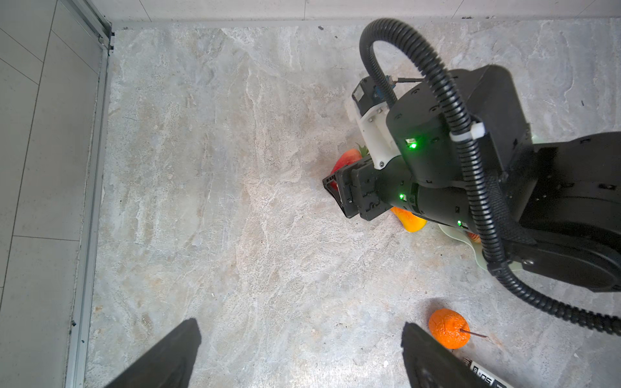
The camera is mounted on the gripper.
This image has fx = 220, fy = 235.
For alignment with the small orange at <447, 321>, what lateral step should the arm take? Roughly 20.6cm to the right.
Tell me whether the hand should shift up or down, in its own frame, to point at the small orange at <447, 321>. It's down in the gripper's frame.
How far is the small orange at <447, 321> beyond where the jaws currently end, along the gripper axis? Around 14.1cm to go.
